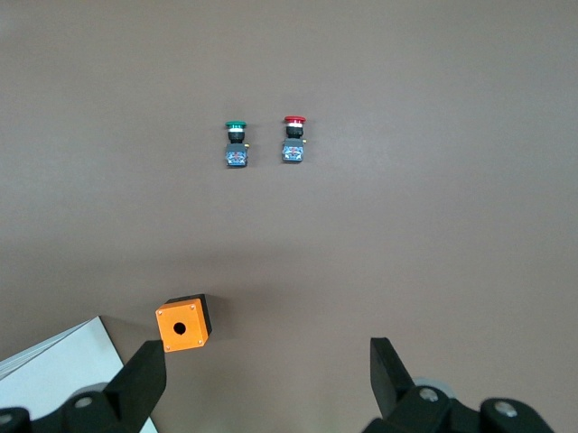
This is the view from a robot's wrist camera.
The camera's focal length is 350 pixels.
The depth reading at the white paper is 0.483 m.
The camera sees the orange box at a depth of 0.609 m.
